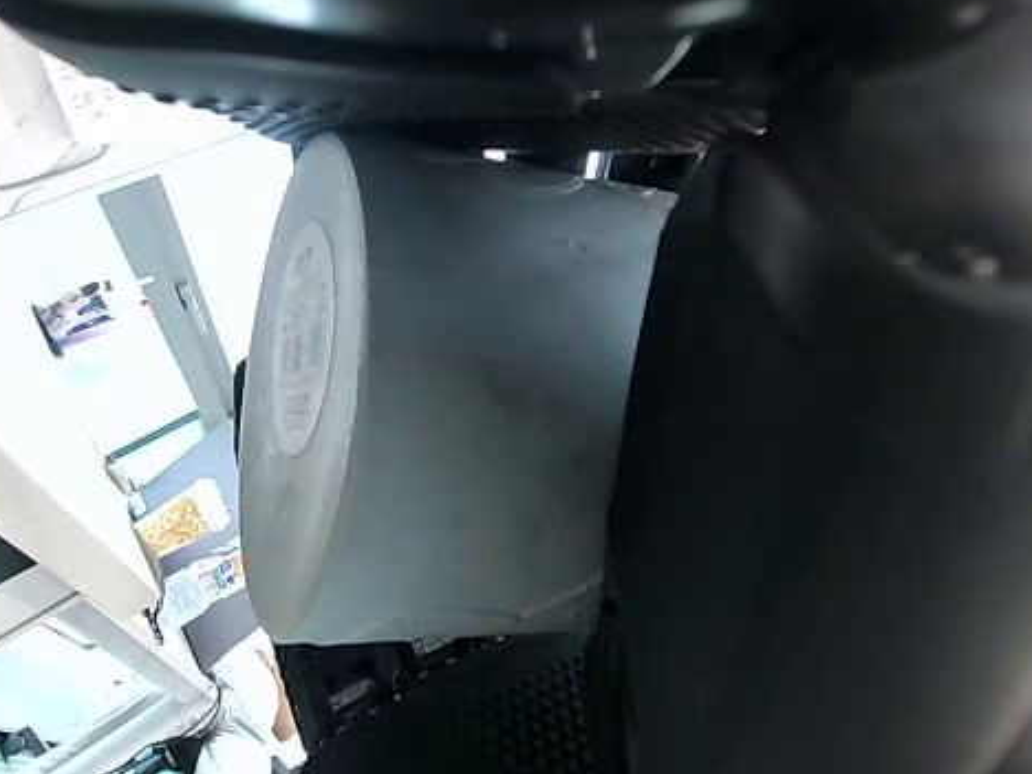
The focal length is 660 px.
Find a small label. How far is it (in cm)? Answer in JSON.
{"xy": [307, 281], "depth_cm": 7.8}
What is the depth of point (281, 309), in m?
0.088
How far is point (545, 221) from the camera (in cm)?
7.3
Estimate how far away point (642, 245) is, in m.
0.075
